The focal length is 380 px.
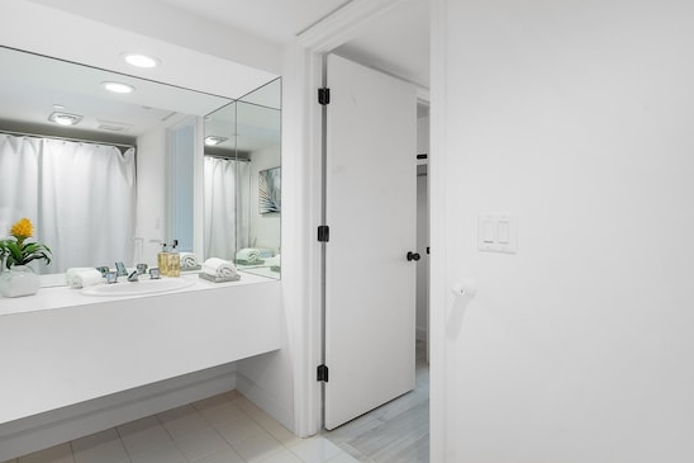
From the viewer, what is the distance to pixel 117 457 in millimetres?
1924

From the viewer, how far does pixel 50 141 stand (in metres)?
2.03

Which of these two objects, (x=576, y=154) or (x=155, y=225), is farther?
(x=155, y=225)

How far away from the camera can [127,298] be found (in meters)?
1.72

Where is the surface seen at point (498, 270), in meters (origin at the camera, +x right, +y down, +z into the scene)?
(0.50, 0.13, 1.27)

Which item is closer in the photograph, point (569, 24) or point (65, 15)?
point (569, 24)

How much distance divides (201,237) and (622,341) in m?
2.40

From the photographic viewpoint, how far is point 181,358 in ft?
6.14

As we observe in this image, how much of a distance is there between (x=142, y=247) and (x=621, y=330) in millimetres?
2429

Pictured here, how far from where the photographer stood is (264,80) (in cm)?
226

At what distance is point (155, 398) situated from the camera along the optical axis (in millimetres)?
2337

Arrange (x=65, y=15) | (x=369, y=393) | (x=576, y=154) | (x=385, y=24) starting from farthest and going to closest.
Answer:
(x=369, y=393)
(x=385, y=24)
(x=65, y=15)
(x=576, y=154)

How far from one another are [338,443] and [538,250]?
1578mm

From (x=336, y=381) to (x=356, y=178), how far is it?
1.20 metres

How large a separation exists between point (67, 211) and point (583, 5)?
8.23ft

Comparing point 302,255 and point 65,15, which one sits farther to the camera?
point 302,255

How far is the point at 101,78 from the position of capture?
82.6 inches

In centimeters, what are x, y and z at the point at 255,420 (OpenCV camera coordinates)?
(-56, 115, 231)

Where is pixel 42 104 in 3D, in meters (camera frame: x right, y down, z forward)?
(-1.67, -0.69, 2.01)

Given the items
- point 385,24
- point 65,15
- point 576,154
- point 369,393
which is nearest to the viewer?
point 576,154

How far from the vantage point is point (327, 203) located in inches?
84.3

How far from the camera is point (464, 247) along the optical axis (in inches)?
53.7

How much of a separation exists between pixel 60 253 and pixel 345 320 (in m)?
1.64
